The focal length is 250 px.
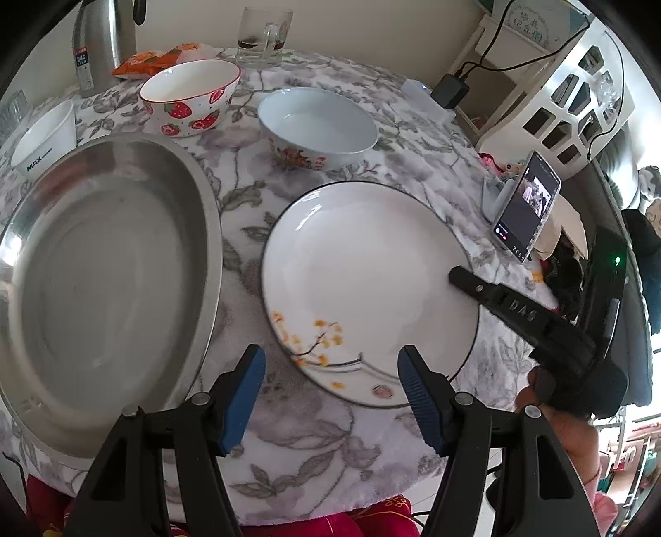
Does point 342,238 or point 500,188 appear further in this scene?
point 500,188

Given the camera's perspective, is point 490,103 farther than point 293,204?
Yes

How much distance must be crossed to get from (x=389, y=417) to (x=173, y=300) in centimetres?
18.0

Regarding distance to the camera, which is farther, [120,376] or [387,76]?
[387,76]

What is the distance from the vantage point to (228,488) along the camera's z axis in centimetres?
12.4

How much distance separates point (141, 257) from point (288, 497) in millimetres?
207

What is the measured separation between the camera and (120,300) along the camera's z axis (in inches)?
5.24

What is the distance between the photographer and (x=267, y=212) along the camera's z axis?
0.206m

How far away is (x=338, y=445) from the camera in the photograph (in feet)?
0.522

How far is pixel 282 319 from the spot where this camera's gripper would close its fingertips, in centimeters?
4.8

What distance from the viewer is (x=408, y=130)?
0.319 meters

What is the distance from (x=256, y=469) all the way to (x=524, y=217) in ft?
1.335

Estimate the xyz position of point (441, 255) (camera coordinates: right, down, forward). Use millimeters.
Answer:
(104, -27, 218)

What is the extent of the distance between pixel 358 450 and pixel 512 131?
54.2 cm

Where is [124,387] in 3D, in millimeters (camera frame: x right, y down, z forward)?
(-141, 71, 121)

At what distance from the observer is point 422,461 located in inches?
6.64

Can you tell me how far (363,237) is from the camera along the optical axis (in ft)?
0.705

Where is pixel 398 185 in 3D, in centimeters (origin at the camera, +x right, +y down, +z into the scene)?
(7.8, -11.0, 26.2)

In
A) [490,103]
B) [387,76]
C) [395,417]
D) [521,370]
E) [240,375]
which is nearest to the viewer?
[240,375]

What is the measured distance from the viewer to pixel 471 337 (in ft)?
0.597

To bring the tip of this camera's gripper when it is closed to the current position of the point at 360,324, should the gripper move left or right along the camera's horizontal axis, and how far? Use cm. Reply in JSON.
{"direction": "right", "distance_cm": 2.4}

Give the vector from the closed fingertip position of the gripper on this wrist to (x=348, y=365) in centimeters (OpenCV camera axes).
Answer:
(1.4, 2.3, 4.5)

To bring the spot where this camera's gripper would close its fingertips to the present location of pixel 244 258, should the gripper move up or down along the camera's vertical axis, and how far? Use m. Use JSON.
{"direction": "up", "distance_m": 0.054}

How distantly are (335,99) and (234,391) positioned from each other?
28.0cm

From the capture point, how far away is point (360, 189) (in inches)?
8.26

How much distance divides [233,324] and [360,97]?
0.378m

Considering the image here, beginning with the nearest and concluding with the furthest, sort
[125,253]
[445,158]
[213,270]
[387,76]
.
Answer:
[213,270], [125,253], [445,158], [387,76]
